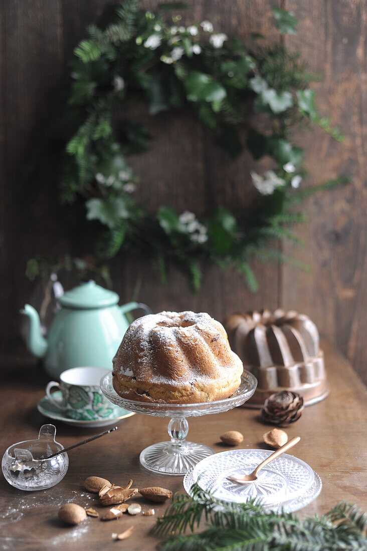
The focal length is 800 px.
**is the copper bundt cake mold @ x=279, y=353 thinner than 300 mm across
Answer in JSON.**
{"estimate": true}

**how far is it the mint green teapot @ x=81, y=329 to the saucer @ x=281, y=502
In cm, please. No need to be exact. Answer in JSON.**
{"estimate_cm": 52}

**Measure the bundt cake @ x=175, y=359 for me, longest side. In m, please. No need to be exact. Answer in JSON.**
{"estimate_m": 0.17}

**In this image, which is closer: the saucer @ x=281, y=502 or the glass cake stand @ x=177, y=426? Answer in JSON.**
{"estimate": "saucer"}

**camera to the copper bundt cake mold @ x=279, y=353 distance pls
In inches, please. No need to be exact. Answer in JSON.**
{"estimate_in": 53}

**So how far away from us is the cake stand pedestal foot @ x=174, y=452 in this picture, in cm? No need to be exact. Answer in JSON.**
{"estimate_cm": 115}

